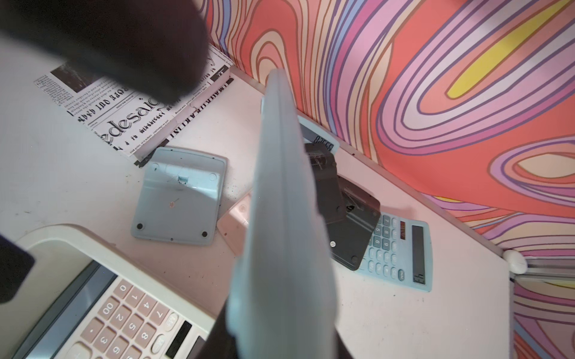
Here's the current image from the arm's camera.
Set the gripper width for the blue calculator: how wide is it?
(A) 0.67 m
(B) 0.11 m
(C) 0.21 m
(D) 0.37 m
B
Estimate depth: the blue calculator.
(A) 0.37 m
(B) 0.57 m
A
